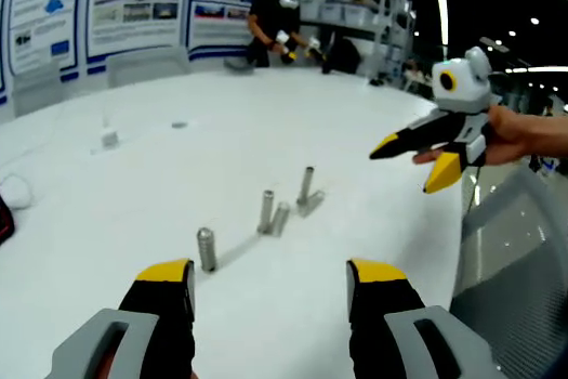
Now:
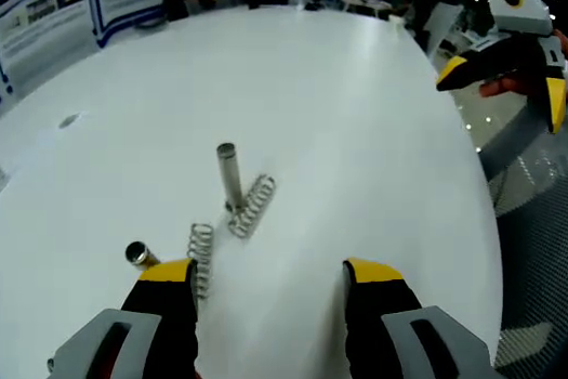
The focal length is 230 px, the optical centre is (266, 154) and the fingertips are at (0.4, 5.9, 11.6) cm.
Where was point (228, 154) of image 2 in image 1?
[309, 172]
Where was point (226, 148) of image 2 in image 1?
[310, 169]
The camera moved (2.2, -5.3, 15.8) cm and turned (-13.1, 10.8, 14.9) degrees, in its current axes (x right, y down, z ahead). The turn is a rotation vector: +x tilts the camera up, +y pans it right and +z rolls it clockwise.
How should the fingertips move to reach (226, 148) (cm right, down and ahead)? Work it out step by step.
Match in image 1: (310, 169)
Lens distortion: small
With the camera's turn undone = (310, 169) rotated by (13.1, -10.8, -14.9) degrees = (262, 110)
Shift in y = 110 - 148 = -38 px
Pixels from centre = 110 - 154 = -44 px
Depth = (focal length * move down - pixels from centre * move ahead) / shift = (230 * (-5.3) - (-44) * 15.8) / (-38) = (-1219 - (-695.2)) / (-38) = -523.8 / (-38) = 13.8 cm
Right of the camera = (x - centre x) * depth / focal length = (226 - 266) * 13.8 / 230 = -2.4 cm
Down from the camera = (y - centre y) * depth / focal length = (148 - 154) * 13.8 / 230 = -0.4 cm
Offset = (right, down, depth) - fingertips = (-2.4, -0.4, 13.8) - (0.4, 5.9, 11.6) = (-2.8, -6.3, 2.2) cm
Would closing now pinch that exact spot? no
